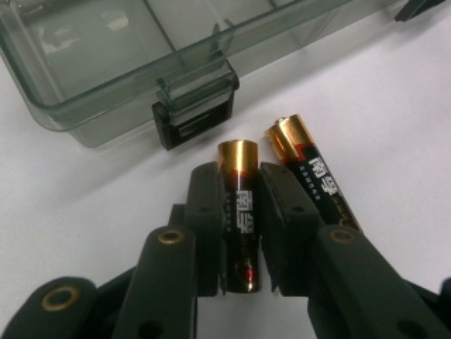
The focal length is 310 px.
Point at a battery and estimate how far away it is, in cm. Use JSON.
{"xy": [238, 151], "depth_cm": 9.2}
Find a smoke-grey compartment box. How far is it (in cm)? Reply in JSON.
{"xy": [114, 60], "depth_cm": 11.5}
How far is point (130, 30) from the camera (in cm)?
11.8
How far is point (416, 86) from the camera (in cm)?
13.6
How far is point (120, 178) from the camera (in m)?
0.109
